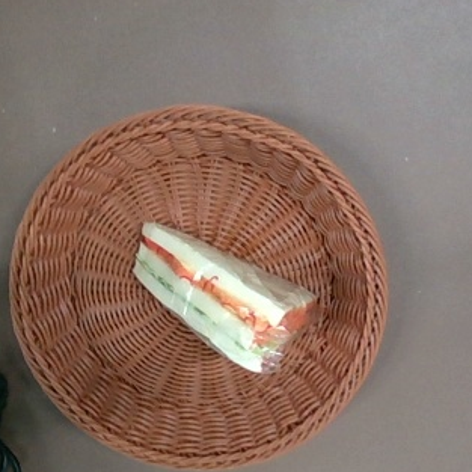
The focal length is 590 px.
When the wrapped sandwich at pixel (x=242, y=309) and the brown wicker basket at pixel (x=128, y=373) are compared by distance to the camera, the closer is the wrapped sandwich.
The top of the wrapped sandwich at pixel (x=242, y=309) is 12.7 cm above the table.
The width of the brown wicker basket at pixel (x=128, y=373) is 28.9 cm.
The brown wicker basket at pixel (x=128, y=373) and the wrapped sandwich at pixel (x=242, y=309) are 15.4 cm apart.
